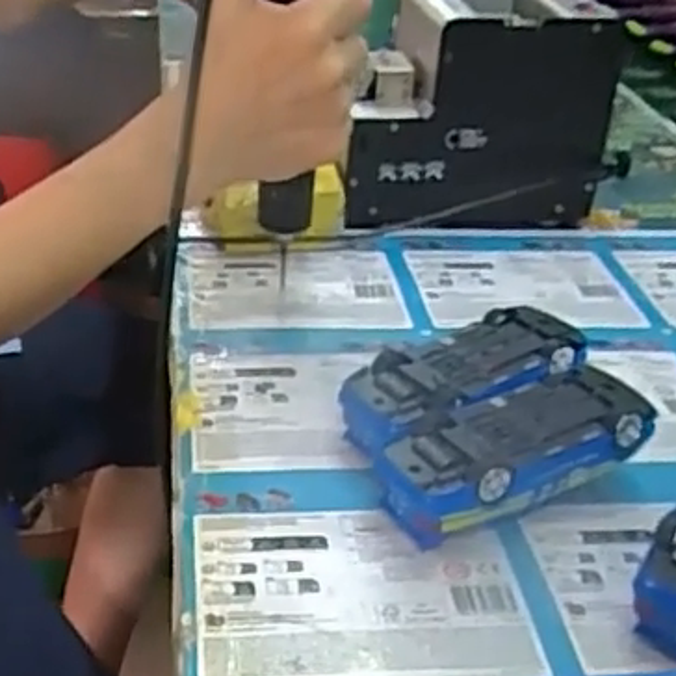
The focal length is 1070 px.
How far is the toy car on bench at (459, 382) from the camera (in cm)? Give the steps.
Endpoints: (345, 432), (578, 330)
True span: about 12.6 cm
Span in pixels = sqrt((578 - 345)^2 + (432 - 330)^2) = 254 px
Depth = focal length * true span / span in pixels = 1070 * 12.6 / 254 = 53.1 cm
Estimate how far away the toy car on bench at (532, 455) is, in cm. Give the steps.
Endpoints: (382, 502), (648, 401)
True span: about 13.0 cm
Span in pixels = sqrt((648 - 382)^2 + (502 - 401)^2) = 285 px
Depth = focal length * true span / span in pixels = 1070 * 13.0 / 285 = 48.8 cm
